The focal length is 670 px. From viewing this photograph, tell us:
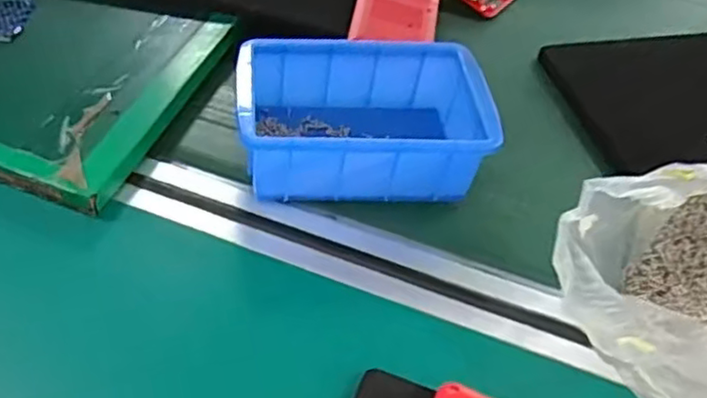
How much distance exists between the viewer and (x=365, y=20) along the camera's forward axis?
1.627 ft

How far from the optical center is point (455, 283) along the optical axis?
1.253 feet

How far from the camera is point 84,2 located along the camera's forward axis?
0.476 meters

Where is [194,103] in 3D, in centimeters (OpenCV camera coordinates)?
(-10.9, -6.6, 44.6)

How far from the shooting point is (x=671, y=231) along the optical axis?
15.39 inches

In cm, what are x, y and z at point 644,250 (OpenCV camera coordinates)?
(15.8, 2.8, 39.0)

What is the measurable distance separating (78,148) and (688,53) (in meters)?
0.448

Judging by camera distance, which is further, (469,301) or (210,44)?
(210,44)

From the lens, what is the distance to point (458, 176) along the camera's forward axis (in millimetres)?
397

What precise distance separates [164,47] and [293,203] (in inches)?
6.14

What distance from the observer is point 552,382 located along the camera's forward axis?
35.3 centimetres

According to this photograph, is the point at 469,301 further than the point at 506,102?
No

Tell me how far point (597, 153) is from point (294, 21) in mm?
228

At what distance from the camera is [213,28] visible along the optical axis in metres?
0.475

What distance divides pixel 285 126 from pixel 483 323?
6.80 inches

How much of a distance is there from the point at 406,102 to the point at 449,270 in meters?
0.133

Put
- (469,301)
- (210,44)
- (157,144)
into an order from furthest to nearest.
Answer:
(210,44), (157,144), (469,301)

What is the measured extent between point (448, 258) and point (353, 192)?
0.220 feet

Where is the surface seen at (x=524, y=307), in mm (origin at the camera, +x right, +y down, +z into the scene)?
(89, 58, 370)

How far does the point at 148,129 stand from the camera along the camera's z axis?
1.357 ft

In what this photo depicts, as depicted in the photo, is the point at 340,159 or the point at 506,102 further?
the point at 506,102

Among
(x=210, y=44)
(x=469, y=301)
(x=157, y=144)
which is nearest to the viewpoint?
(x=469, y=301)

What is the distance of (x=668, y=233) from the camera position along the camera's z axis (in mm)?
391
